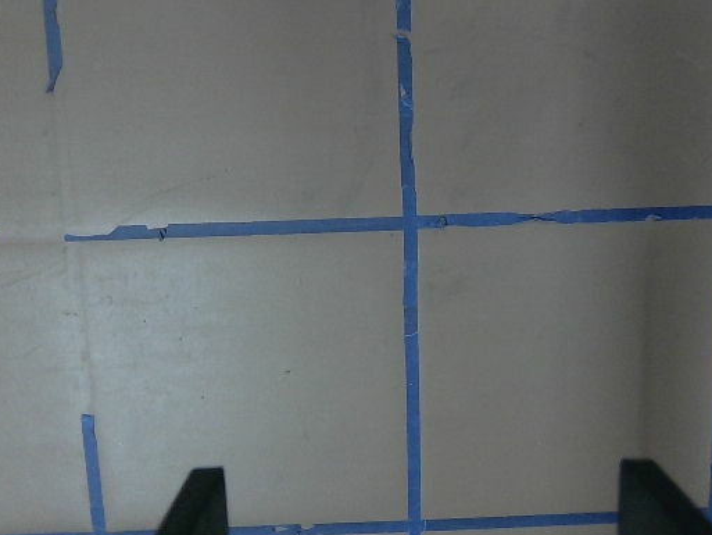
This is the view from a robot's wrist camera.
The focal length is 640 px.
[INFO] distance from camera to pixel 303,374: 486 mm.
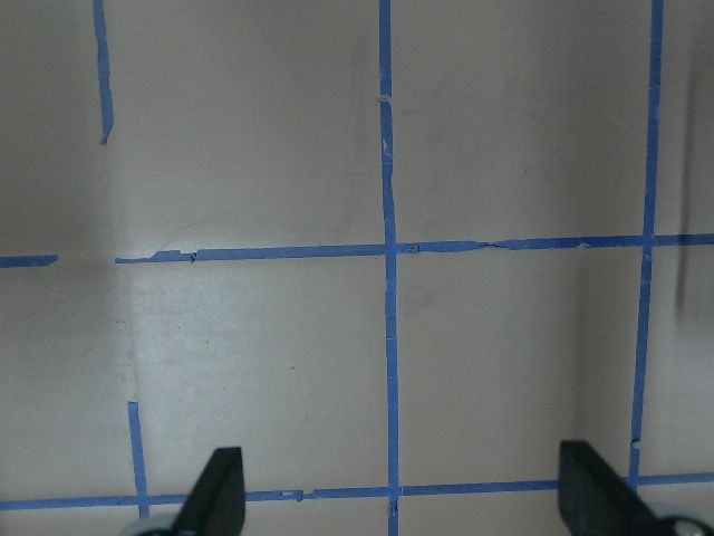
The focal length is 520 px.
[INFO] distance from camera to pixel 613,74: 449 mm.
